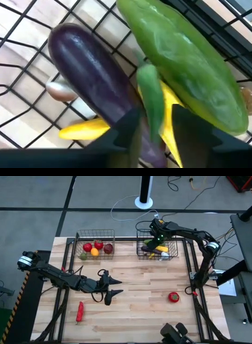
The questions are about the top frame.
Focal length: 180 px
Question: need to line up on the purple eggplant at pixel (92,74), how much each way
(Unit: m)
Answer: left: 0.053 m, then up: 0.012 m

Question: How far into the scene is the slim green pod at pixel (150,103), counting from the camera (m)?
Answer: approx. 0.141 m

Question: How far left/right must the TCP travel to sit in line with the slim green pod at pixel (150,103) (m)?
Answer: left: 0.006 m

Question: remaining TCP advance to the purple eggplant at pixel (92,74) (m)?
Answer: approx. 0.040 m

